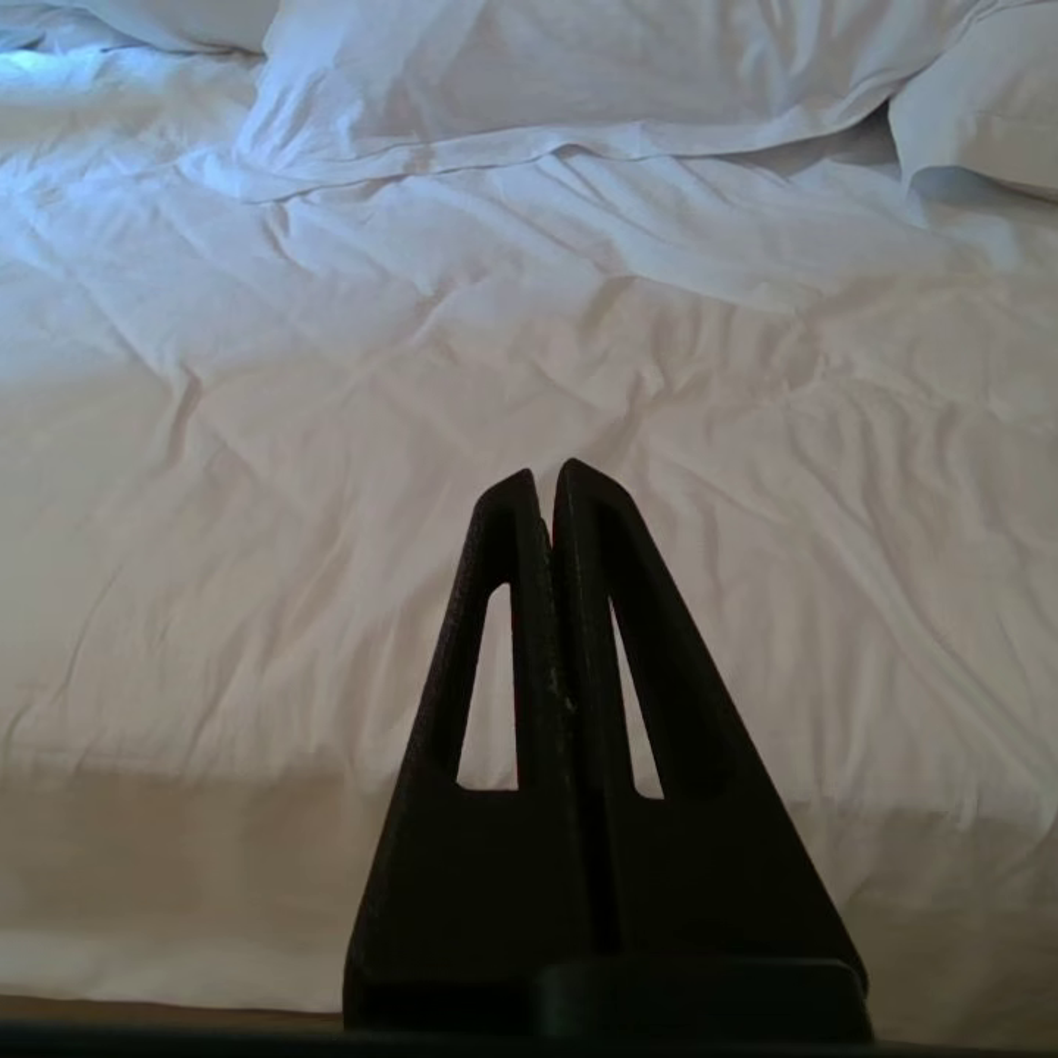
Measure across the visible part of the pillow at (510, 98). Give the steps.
True span ≈ 60.6 cm
Edge pixels: (259, 98), (886, 98)
Span in pixels = 886 − 259 = 627 px
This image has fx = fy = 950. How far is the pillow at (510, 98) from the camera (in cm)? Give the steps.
Depth = focal length × true span / span in pixels = 950 × 60.6 / 627 = 91.8 cm
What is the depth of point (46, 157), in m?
0.954
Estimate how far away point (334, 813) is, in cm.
49.8
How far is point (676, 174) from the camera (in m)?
0.900
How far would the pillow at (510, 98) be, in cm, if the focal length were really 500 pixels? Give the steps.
Depth = focal length × true span / span in pixels = 500 × 60.6 / 627 = 48.3 cm
